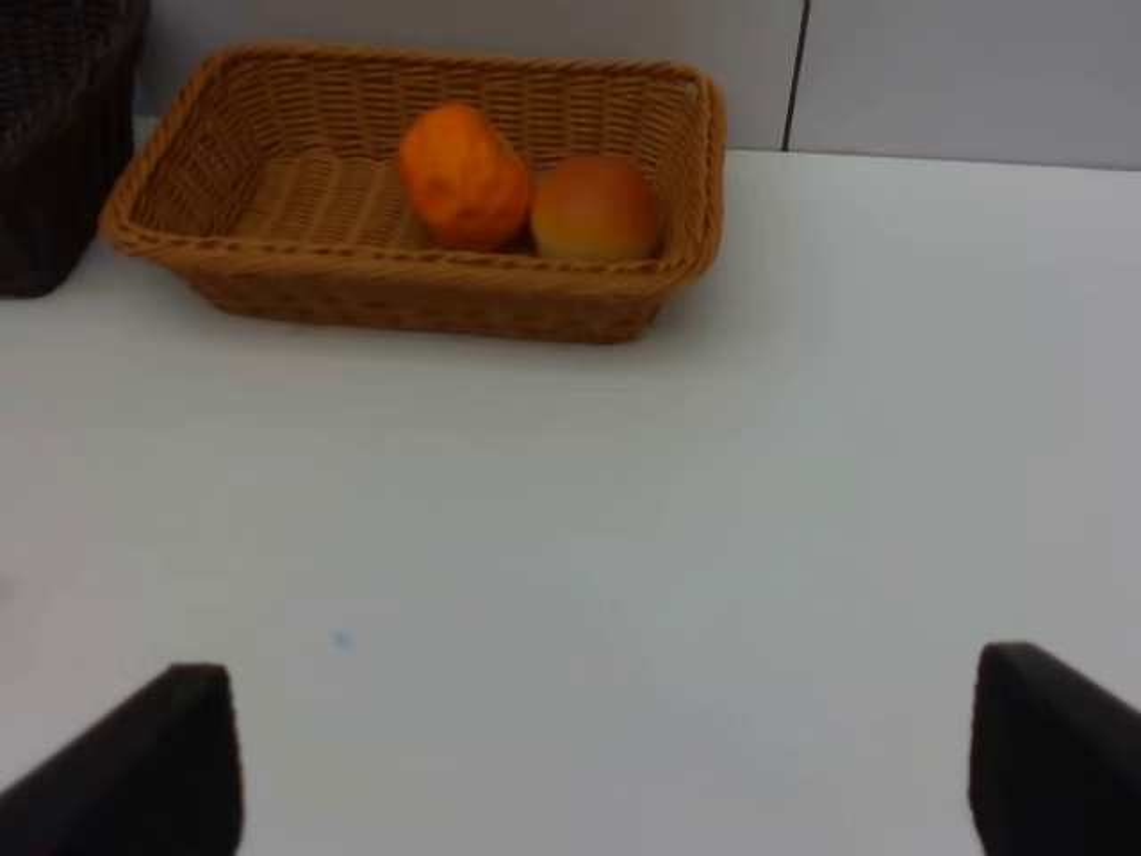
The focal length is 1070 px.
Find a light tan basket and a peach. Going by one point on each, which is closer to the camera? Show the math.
Light tan basket: at (286, 198), depth ~ 57.6 cm
Peach: at (592, 205), depth ~ 49.1 cm
Depths: 49.1 < 57.6
Closer to the camera: peach
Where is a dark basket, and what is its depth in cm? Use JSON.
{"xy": [63, 127], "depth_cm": 49.6}
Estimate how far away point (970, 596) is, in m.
0.400
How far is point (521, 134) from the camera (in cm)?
58.4
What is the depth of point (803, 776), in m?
0.353
